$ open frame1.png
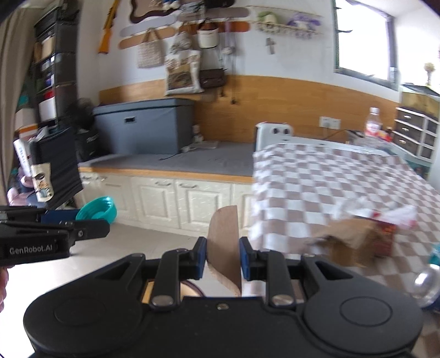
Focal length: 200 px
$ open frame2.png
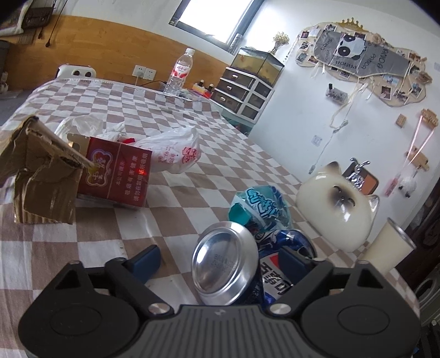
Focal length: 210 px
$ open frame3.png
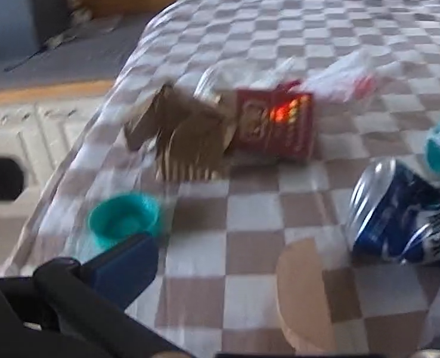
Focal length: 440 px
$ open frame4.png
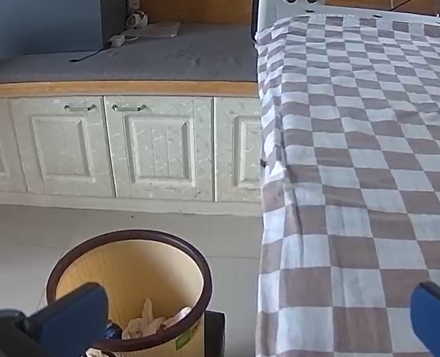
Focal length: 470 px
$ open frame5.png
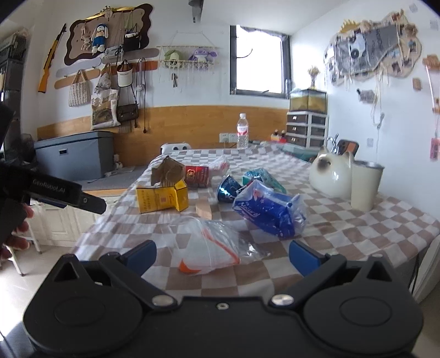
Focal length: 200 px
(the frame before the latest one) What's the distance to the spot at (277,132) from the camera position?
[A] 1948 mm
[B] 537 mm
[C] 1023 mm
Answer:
B
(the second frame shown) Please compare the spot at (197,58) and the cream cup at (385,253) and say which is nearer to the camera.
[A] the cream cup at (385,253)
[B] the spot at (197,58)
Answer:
A
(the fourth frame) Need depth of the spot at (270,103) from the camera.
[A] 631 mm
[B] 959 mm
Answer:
A
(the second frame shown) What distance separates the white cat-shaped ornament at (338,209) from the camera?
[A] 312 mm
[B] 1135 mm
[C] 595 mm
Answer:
A
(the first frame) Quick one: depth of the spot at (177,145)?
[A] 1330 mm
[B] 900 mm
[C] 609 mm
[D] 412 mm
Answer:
A
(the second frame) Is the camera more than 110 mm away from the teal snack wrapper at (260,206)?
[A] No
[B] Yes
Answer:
B
